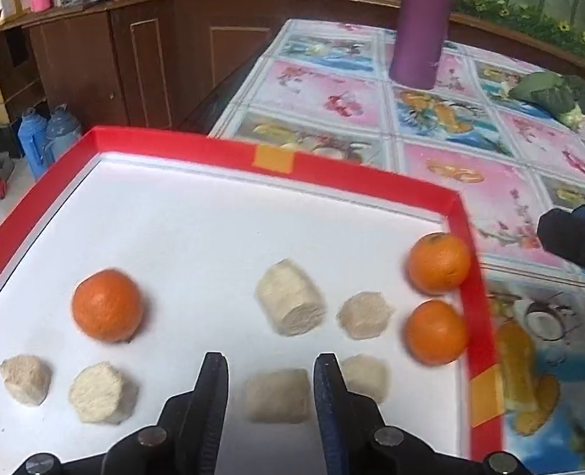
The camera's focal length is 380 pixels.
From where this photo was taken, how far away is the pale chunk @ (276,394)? 15.2 centimeters
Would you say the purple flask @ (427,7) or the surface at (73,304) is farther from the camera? the purple flask @ (427,7)
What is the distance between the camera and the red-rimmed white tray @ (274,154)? 24.5 centimeters
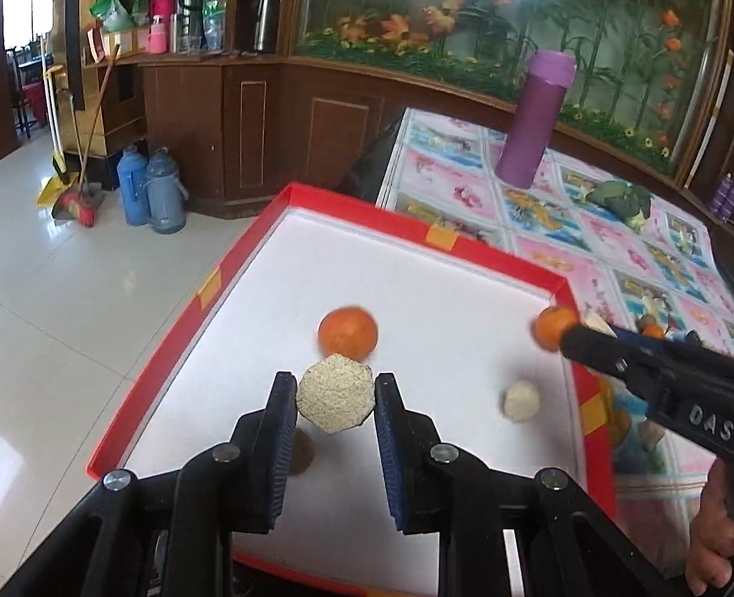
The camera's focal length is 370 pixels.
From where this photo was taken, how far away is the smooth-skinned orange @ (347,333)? 19.4 centimeters
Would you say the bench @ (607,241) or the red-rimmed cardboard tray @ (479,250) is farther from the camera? the bench
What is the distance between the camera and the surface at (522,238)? 40.1 centimeters
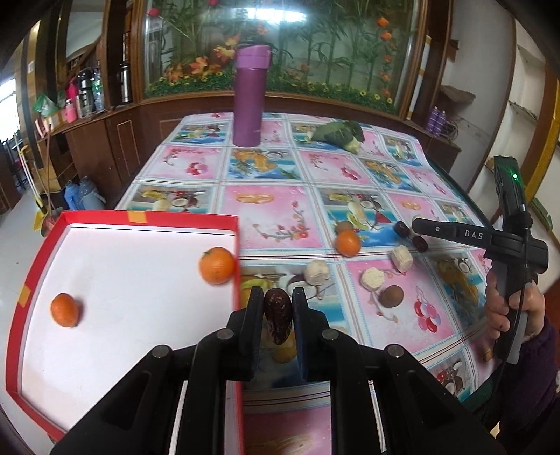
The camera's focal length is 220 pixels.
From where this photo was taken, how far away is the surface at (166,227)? 23.2 centimeters
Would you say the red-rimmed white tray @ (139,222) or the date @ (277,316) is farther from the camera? the red-rimmed white tray
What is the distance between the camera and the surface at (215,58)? 90.1 centimeters
